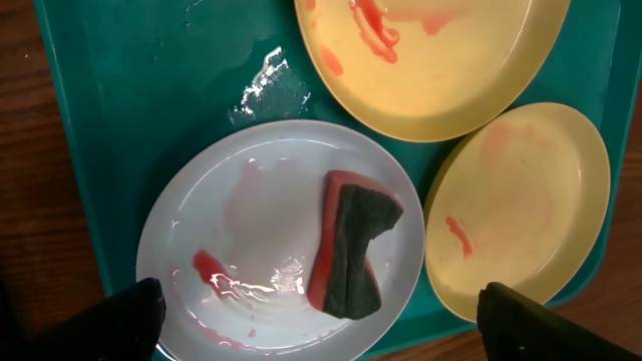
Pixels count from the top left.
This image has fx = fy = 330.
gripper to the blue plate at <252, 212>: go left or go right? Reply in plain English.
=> Relative to my fingers, the blue plate at <252, 212> is on my left.
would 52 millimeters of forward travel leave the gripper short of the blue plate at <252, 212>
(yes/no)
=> Yes
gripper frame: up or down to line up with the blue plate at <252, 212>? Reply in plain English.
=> In the gripper frame, pointing straight at the blue plate at <252, 212> requires the gripper to move down.
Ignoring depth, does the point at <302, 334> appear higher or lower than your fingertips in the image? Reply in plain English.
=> In the image, the point at <302, 334> appears lower than the fingertips.
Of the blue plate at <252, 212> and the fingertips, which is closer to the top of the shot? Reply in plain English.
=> The blue plate at <252, 212> is closer to the top edge than the fingertips.
